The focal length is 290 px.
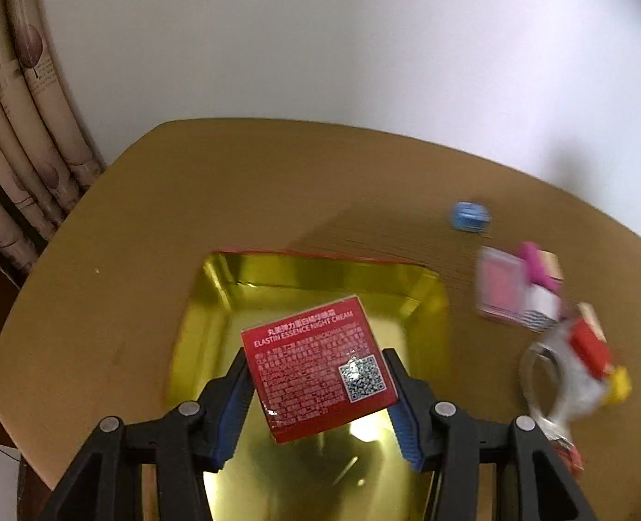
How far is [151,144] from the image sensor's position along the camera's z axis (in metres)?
0.442

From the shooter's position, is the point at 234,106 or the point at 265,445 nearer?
the point at 265,445

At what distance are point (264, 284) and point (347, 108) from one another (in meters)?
0.326

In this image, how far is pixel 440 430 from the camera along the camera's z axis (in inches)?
2.75

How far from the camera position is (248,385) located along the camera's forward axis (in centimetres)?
10.0

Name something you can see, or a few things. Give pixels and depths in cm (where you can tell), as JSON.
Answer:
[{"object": "red box", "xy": [322, 366], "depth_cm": 9.8}, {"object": "gold tray", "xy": [210, 327], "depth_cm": 22.7}, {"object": "clear plastic wrapper", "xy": [567, 387]}]

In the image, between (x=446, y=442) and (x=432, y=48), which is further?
(x=432, y=48)

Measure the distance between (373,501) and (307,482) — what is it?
0.054 meters

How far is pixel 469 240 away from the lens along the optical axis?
0.300 meters

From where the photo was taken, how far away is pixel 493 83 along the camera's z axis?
0.296 meters

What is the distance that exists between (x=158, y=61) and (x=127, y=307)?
0.469 meters

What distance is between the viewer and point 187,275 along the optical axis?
27.5cm

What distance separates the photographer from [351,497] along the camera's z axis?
0.519 feet

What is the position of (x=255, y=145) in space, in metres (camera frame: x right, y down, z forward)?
(-0.099, -0.177, 0.409)

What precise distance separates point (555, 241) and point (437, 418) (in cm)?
38.9

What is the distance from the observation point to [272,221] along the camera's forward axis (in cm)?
31.4

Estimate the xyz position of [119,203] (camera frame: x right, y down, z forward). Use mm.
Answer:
(-303, -89, 348)

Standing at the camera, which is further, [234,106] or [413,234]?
[234,106]
